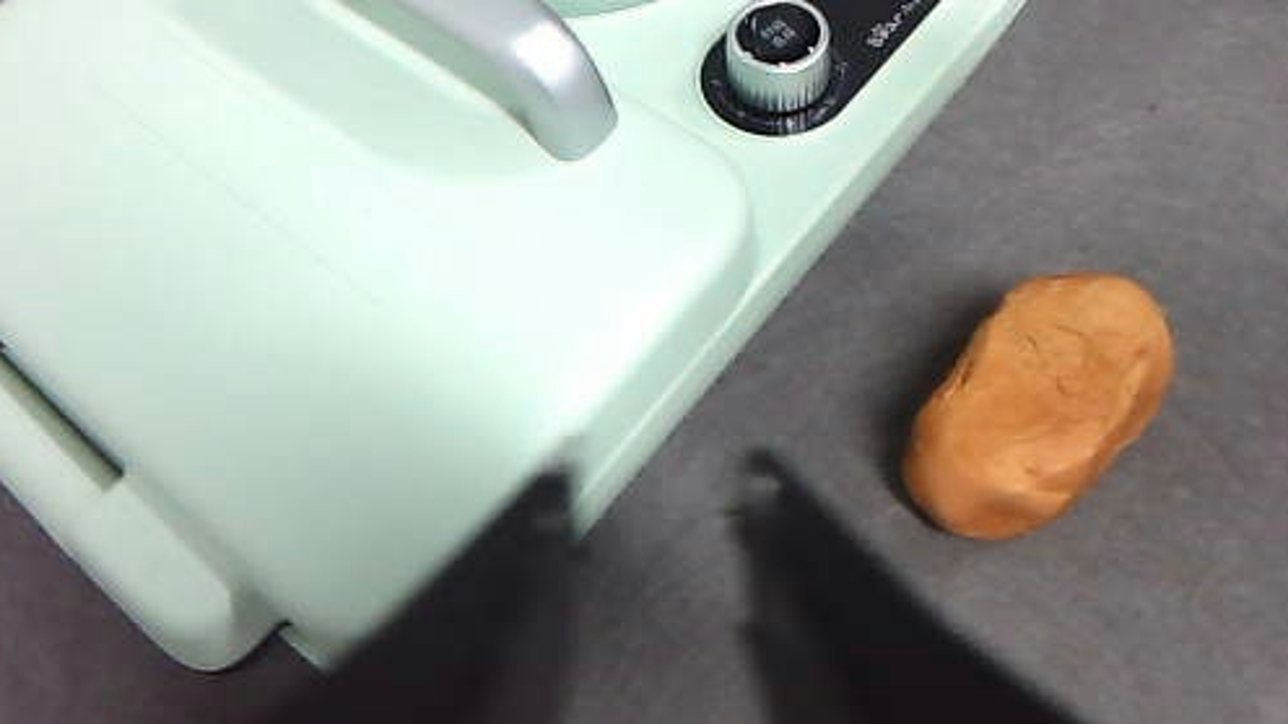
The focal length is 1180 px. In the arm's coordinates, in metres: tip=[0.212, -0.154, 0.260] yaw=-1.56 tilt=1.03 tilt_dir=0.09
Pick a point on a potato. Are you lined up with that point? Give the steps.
Potato: at (1042, 400)
Where the gripper would land if lowered vertically: below the image
Error right in the image ≈ 0.078 m
Error up in the image ≈ 0.107 m
Image right, in the arm's axes = (cos(yaw), sin(yaw)) = (cos(-1.56), sin(-1.56)) = (0.011, -1.000)
Image up, in the arm's axes = (-sin(yaw), cos(yaw)) = (1.000, 0.011)
Move = error right · image right + error up · image up = 0.078 · (0.011, -1.000) + 0.107 · (1.000, 0.011) = (0.108, -0.077) m
Goal = tip + move = (0.212, -0.154) + (0.108, -0.077) = (0.320, -0.231) m
Distance to move = √(0.108² + (-0.077)²) = 0.133 m
Lined up (within 0.02 m)? 0.133 ≥ 0.02, so no
